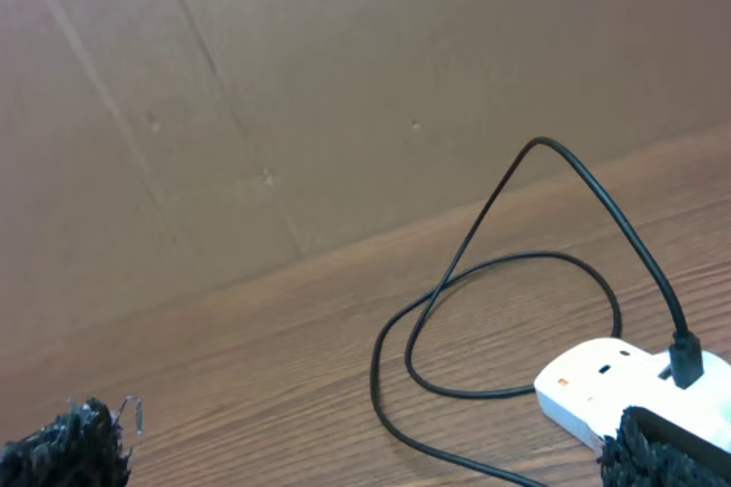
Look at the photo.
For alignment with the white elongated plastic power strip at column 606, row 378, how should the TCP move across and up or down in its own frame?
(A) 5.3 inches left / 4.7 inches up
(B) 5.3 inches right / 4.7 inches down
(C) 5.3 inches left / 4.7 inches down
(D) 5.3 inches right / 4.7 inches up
(B) 5.3 inches right / 4.7 inches down
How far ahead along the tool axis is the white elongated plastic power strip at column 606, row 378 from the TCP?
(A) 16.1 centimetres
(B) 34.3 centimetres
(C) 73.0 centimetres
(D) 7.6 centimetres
(A) 16.1 centimetres
